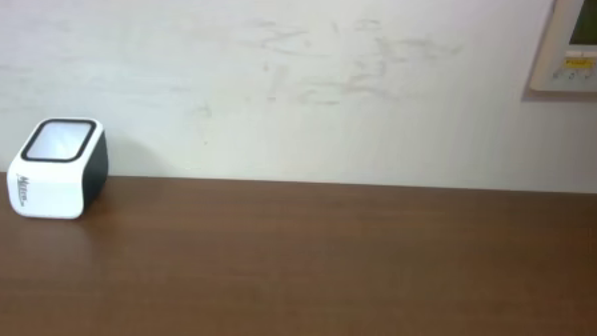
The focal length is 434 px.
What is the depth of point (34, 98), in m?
0.591
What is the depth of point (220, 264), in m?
0.444
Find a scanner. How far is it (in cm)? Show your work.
Pixel: (58, 167)
Endpoints: (8, 169), (107, 169)
Span in pixels = 107 - 8 = 99 px
True span ~ 11.7 cm
Depth = focal length * true span / span in pixels = 434 * 11.7 / 99 = 51.3 cm
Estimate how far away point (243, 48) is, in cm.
55.3
